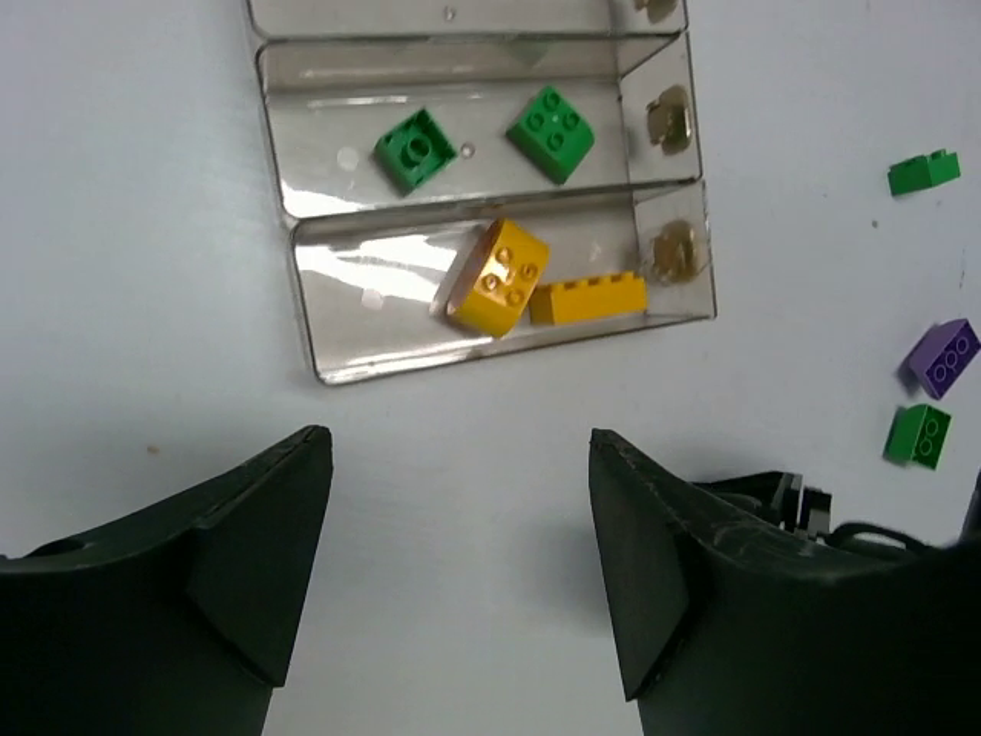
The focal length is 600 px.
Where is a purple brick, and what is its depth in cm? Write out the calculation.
Location: (948, 345)
Endpoints: (923, 337), (963, 370)
Apparent size = sqrt((963 - 923)**2 + (370 - 337)**2) = 52 px
Physical size ~ 4.0 cm
Depth = focal length * physical size / apparent size = 600 * 4.0 / 52 = 46.2 cm
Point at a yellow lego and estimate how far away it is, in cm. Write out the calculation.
Location: (495, 284)
Endpoints: (473, 328), (522, 231)
Apparent size = sqrt((522 - 473)**2 + (328 - 231)**2) = 109 px
Physical size ~ 6.0 cm
Depth = focal length * physical size / apparent size = 600 * 6.0 / 109 = 33.0 cm
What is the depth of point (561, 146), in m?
0.35
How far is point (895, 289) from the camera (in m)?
0.48
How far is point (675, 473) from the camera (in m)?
0.42
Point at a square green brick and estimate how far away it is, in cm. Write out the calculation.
Location: (917, 436)
Endpoints: (910, 461), (926, 405)
Apparent size = sqrt((926 - 910)**2 + (461 - 405)**2) = 58 px
Physical size ~ 4.6 cm
Depth = focal length * physical size / apparent size = 600 * 4.6 / 58 = 47.6 cm
